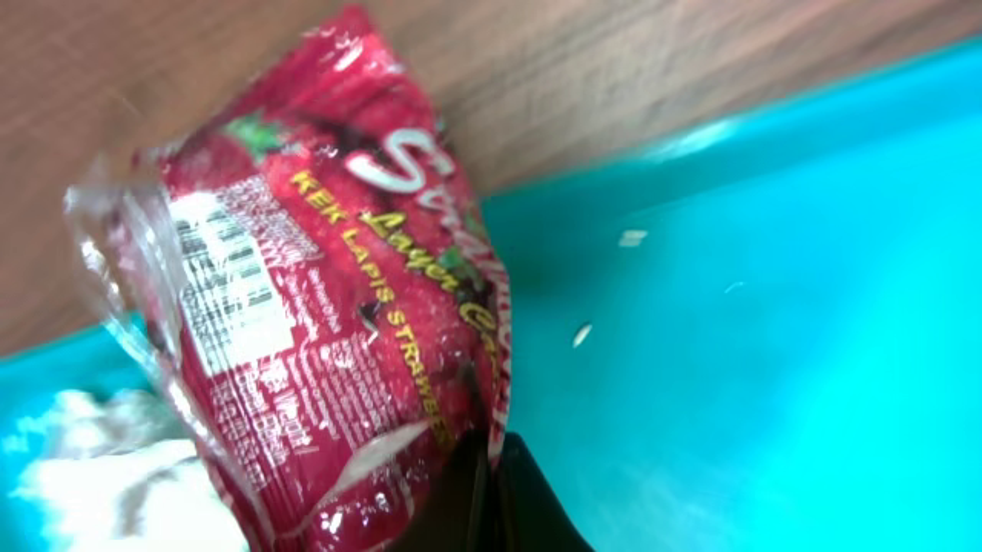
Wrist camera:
Which statement about distance from the camera is true: the crumpled white tissue at pixel <92, 483> is nearer or the red crinkled snack wrapper at pixel <309, 276> is nearer?
The red crinkled snack wrapper is nearer
Which direction, left or right, do you sweep the crumpled white tissue at pixel <92, 483> to get it farther from the gripper, as the camera sees it?
Left
If the photo were a map with north at the top, would the crumpled white tissue at pixel <92, 483> be north of the red crinkled snack wrapper at pixel <309, 276>?
No
If the wrist camera were aimed at the red crinkled snack wrapper at pixel <309, 276>, which way should it pan to aim at the crumpled white tissue at pixel <92, 483>, left or right?
Left
